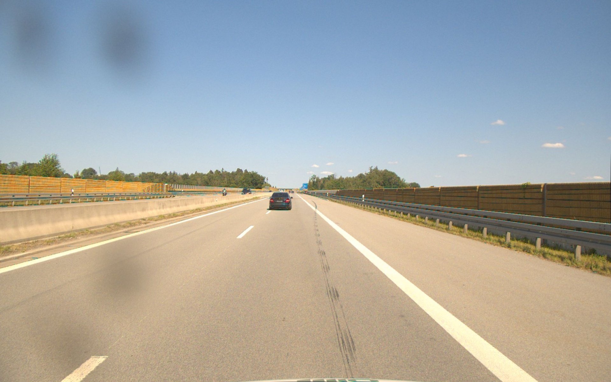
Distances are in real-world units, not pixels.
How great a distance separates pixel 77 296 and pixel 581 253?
1275 cm

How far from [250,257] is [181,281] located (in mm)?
3254

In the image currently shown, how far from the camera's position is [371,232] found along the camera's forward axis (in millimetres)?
19696

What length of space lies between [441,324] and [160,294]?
159 inches

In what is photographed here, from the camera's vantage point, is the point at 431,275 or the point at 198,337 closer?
the point at 198,337

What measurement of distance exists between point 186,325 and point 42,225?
11.0m

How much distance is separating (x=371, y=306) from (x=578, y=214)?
1068 cm

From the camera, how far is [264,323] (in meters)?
5.90

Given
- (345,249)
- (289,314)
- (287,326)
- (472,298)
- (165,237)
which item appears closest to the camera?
(287,326)

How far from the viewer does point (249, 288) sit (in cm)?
820

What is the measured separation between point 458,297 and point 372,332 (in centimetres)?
235

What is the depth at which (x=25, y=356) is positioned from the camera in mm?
4720

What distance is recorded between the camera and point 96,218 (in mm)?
18826

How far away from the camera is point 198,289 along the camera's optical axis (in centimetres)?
792

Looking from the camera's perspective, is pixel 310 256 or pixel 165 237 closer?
pixel 310 256

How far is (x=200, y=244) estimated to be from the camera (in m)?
14.5

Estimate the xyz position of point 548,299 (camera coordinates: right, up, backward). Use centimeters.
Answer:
(348, -155, -750)

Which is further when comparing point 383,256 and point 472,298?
point 383,256

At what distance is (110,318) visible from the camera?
610 cm

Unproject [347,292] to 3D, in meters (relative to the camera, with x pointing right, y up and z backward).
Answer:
(0.57, -1.51, -7.80)

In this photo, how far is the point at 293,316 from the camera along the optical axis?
6308 millimetres

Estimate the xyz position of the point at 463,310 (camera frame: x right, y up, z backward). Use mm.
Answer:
(2008, -1533, -6748)

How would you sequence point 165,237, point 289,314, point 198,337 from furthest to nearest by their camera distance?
point 165,237, point 289,314, point 198,337
